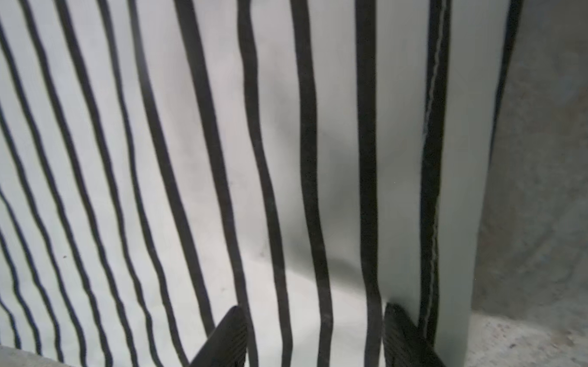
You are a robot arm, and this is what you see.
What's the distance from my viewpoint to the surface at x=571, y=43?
Around 0.065 metres.

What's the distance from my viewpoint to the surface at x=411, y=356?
Around 0.073 metres.

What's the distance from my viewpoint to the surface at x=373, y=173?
Around 0.093 metres.

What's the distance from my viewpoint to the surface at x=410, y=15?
Around 0.074 metres.

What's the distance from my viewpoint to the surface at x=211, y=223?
Around 0.121 metres.

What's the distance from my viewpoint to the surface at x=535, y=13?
Around 0.065 metres.

